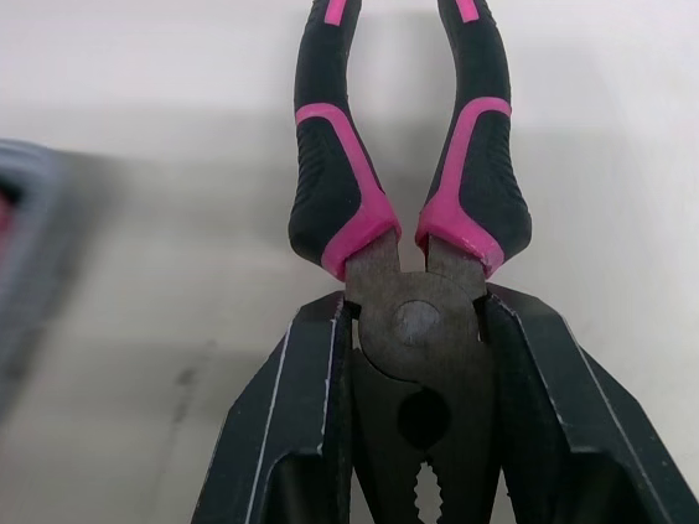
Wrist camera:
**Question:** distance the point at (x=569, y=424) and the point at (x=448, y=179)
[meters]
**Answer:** 0.051 meters

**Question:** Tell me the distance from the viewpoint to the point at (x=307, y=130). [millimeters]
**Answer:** 102 millimeters

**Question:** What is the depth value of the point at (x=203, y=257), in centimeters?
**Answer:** 13.5 centimeters

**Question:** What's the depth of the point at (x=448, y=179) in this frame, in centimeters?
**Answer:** 9.3 centimeters

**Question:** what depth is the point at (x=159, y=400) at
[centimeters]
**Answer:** 11.5 centimeters

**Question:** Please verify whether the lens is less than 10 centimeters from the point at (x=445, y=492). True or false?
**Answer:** true

